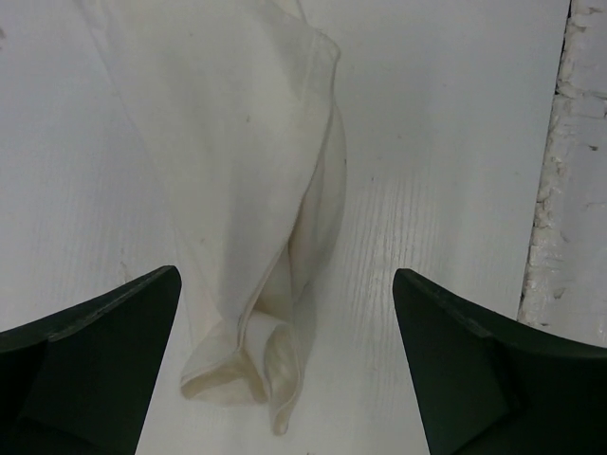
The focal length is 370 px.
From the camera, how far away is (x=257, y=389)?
272 mm

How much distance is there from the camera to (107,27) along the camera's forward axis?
0.858ft

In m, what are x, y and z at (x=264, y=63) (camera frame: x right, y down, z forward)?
(-0.025, -0.121, 0.263)

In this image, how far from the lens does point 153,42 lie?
262 mm

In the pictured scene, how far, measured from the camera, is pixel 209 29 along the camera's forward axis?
262 millimetres

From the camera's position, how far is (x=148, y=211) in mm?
268

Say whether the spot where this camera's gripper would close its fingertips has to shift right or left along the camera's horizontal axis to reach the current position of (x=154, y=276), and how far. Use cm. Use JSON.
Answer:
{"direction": "left", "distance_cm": 4.6}

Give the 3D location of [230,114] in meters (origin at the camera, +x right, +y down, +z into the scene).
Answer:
(-0.049, -0.085, 0.264)

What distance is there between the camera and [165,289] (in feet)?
0.45

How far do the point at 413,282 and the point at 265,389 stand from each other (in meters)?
0.18

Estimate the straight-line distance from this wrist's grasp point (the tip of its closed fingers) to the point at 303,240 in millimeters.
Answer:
119

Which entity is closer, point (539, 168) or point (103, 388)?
point (103, 388)

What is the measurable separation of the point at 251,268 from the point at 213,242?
0.03m

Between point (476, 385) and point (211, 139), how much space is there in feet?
0.77

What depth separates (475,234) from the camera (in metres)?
0.27

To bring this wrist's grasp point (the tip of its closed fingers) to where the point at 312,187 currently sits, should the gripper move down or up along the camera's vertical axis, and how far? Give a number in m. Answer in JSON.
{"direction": "up", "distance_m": 0.050}

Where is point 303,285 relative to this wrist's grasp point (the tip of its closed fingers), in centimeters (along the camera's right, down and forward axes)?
(0.9, 2.1, 12.0)

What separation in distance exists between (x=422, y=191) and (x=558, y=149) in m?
0.10

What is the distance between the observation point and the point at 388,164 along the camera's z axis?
0.27m

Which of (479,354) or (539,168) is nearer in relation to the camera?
(479,354)

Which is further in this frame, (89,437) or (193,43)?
(193,43)

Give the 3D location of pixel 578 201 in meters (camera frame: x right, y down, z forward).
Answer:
(0.202, -0.023, 0.266)

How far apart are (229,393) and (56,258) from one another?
0.16 metres

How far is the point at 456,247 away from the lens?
26.9 cm

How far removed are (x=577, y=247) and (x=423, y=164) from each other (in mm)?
129
